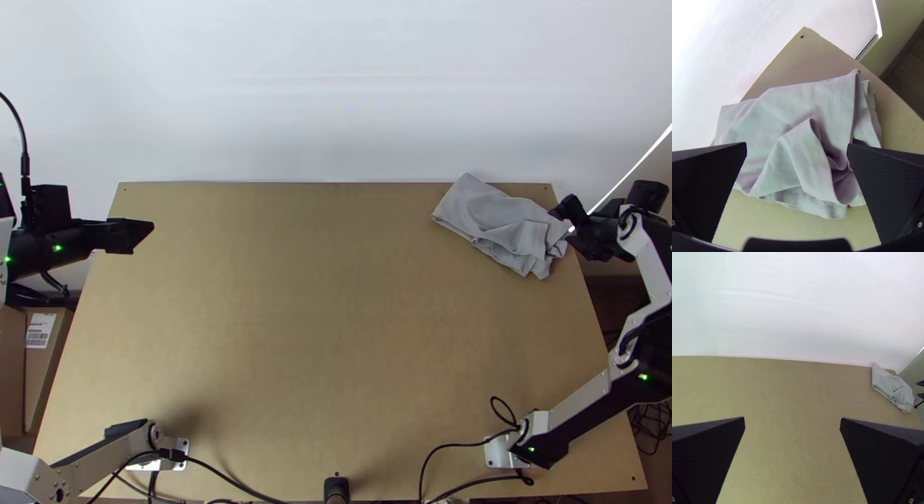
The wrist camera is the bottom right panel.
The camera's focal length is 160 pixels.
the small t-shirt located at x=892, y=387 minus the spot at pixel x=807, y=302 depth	0.280 m.
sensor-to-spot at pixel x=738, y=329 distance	0.465 m.
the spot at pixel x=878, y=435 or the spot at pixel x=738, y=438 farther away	The spot at pixel x=738, y=438.
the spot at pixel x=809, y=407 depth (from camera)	0.523 m.
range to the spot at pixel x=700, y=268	0.269 m.
